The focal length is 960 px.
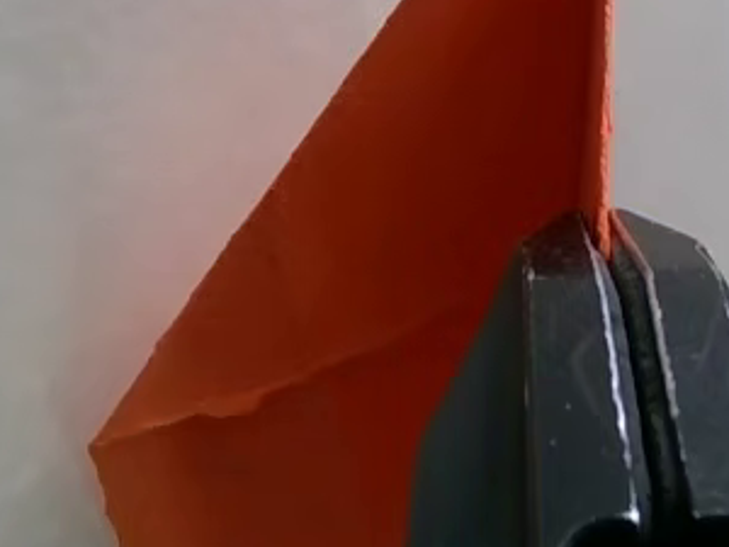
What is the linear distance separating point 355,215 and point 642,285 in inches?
1.81

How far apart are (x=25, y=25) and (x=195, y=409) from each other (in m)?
0.051

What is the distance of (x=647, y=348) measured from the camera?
6.9 centimetres

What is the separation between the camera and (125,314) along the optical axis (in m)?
0.127

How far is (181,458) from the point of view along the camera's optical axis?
5.17 inches

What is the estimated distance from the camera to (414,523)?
0.064 meters

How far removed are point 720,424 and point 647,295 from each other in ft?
0.045

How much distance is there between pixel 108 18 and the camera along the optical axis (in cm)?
11.9

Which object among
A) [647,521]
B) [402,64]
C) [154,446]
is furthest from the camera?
[154,446]

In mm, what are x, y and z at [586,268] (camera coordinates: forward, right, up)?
(77, 18, 0)

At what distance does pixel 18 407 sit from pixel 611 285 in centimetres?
7.6

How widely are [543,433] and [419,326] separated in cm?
5.5

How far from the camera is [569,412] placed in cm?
6.4

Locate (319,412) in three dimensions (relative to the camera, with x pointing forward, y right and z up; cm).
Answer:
(12.5, -0.5, -1.7)

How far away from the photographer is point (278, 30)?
0.138 m

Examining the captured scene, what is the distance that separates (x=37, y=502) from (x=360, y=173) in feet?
0.183

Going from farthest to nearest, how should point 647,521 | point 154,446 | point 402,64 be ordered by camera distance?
point 154,446 → point 402,64 → point 647,521

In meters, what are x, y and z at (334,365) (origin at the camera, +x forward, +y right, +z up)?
(0.123, -0.003, -0.011)

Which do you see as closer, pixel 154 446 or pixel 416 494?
pixel 416 494

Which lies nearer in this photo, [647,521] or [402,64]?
[647,521]

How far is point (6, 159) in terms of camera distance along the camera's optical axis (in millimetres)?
113

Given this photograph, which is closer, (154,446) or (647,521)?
(647,521)

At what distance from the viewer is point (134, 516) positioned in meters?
0.134
